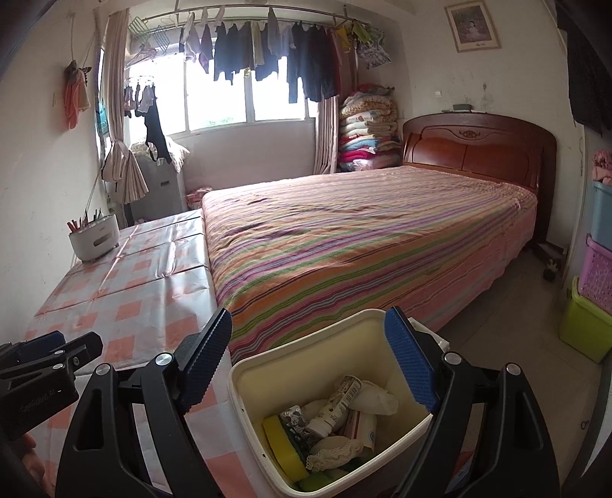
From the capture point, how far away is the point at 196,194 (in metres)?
2.153

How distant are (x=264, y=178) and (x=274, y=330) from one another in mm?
2673

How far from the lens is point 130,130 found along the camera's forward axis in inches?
57.22

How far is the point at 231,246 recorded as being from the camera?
463mm

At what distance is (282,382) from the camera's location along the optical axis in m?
0.173

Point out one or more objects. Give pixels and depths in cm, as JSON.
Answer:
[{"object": "bin", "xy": [306, 360], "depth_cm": 18.2}]

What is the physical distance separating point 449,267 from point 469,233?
0.440ft

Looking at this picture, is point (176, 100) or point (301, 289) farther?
point (176, 100)

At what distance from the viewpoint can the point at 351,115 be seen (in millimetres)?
2456

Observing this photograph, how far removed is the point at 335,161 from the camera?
8.936 feet

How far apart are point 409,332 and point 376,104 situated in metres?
2.803

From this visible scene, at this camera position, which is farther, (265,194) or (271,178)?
(271,178)

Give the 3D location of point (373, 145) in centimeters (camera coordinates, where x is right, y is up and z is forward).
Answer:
(70.4, 112.8, 227.9)

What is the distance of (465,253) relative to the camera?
527mm

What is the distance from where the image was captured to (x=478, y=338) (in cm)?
67.0

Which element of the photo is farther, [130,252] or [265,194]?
[265,194]

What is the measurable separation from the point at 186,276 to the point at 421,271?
0.447 m

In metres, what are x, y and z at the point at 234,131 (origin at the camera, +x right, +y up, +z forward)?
(-0.860, 1.399, 2.401)
